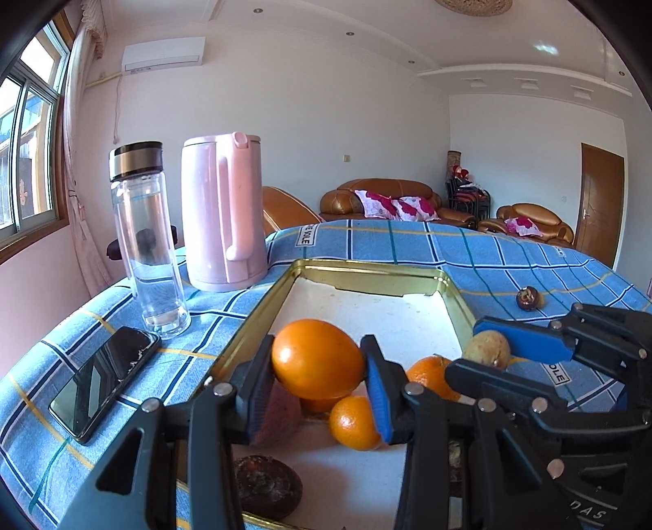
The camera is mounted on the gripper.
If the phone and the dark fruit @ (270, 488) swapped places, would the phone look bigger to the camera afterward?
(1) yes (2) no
(1) yes

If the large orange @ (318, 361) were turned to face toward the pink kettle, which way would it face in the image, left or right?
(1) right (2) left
(2) left

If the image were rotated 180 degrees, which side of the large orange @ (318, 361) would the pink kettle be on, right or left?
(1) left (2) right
(2) right

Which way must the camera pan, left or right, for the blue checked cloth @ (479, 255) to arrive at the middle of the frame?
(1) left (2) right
(2) right

